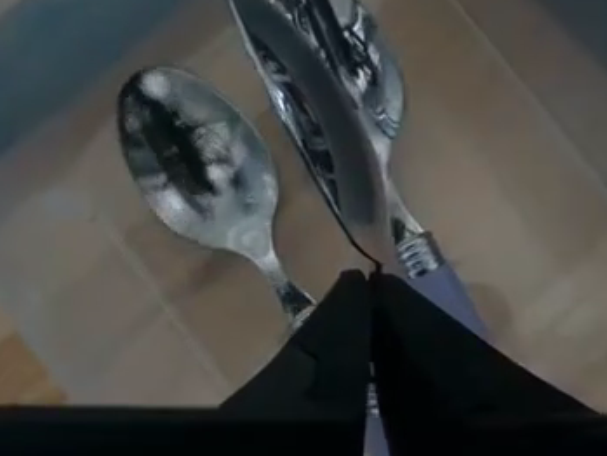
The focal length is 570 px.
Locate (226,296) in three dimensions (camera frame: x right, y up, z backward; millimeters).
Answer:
(-21, -19, -155)

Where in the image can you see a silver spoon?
[293,93]

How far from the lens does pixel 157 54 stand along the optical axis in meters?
0.156

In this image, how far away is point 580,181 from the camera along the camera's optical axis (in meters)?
0.154

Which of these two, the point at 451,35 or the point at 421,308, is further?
the point at 451,35

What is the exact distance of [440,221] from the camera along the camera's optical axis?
0.508 ft

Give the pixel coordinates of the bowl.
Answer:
[359,242]

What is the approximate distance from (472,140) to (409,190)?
0.023 meters

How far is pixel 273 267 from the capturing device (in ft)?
0.476

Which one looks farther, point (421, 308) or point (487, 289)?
point (487, 289)

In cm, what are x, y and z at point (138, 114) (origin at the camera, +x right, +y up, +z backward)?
(-4.0, 2.8, -13.9)

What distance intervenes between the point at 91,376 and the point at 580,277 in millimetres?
137

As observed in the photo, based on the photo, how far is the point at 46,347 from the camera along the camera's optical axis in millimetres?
157

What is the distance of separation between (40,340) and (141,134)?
6.5 cm

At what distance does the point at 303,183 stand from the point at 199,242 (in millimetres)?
34

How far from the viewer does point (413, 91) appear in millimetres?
156

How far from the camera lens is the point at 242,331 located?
155 mm

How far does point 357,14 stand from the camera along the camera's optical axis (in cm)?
13.9
